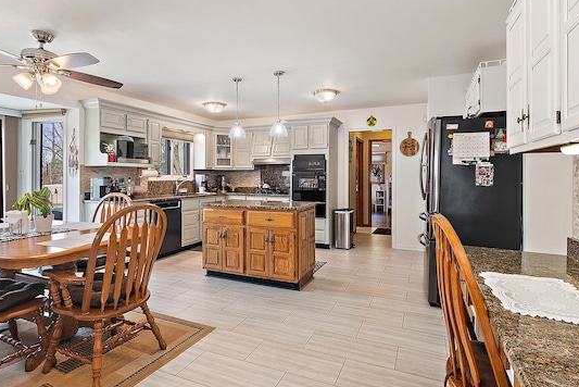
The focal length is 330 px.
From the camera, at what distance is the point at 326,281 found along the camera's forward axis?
3954mm

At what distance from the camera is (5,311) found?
1.89 metres

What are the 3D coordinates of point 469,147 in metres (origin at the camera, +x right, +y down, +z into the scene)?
(1.57, -0.41, 2.90)

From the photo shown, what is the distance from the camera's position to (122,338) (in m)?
2.23

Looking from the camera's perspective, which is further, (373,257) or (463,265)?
(373,257)

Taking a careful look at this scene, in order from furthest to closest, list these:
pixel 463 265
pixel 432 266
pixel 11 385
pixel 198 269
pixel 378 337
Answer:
pixel 198 269, pixel 432 266, pixel 378 337, pixel 11 385, pixel 463 265

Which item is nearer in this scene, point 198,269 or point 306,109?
point 198,269

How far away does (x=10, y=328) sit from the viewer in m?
2.32

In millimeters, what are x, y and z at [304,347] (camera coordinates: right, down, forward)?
(107, 1109, 2418)

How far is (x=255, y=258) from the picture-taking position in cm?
369

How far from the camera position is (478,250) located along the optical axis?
1.92m

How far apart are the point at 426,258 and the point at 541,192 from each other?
1.14m

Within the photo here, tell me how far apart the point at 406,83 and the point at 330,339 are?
3.41 metres

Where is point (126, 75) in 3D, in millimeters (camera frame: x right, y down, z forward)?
(-2019, -1462, 3977)

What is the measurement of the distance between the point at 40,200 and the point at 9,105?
262 centimetres

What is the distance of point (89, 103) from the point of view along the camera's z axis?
14.3ft

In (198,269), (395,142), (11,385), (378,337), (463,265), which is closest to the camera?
(463,265)

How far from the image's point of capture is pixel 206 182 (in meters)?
6.85

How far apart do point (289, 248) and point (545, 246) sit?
225 centimetres

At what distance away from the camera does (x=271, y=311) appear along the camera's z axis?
10.0 feet

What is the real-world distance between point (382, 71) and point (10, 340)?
165 inches

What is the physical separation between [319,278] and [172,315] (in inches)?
70.8

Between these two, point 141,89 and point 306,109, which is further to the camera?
point 306,109
